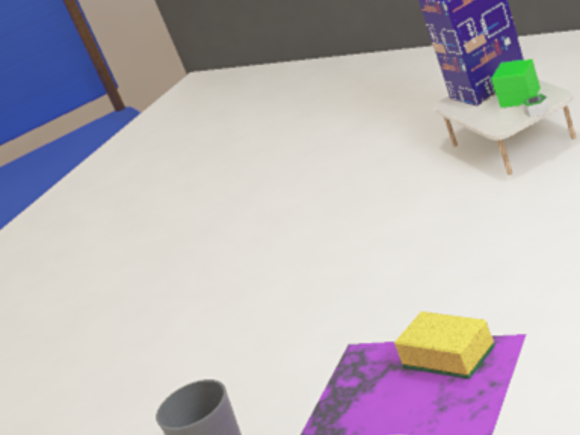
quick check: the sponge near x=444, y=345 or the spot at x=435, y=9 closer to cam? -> sponge near x=444, y=345
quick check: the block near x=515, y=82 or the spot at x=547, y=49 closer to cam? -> block near x=515, y=82
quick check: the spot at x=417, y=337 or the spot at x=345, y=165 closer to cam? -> spot at x=417, y=337
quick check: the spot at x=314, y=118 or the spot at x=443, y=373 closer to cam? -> spot at x=443, y=373
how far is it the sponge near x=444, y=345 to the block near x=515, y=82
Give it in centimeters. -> 49
